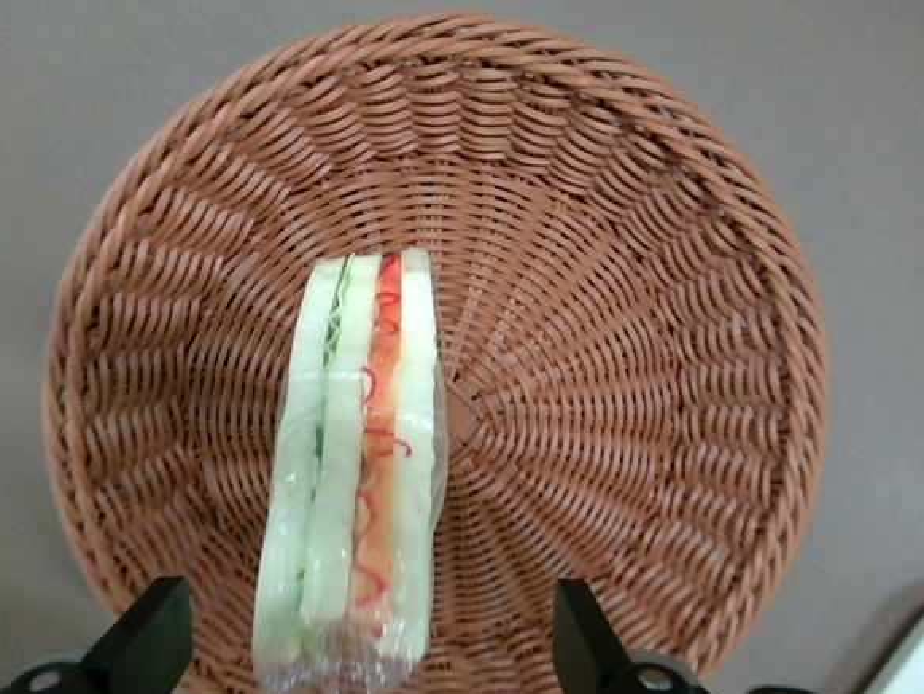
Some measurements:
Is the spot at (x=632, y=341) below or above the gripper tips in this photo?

Above.

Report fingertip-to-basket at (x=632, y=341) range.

164 mm.

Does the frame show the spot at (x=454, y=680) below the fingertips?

Yes.

